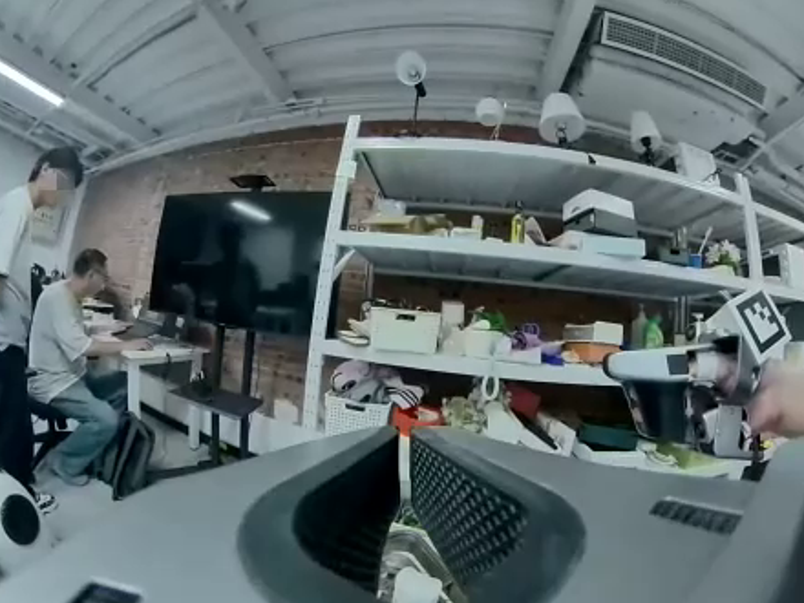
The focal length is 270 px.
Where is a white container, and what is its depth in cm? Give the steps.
Position in the image: (397, 331)
Opposite edges: (372, 327), (437, 333)
Span in the image = √((437 − 372)² + (333 − 327)²) = 65 px
Actual span ≈ 22.5 cm
Depth = focal length × actual span / span in the image = 270 × 22.5 / 65 = 93.5 cm
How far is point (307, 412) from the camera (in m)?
0.97
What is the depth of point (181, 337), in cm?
168.1
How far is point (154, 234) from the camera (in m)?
2.01
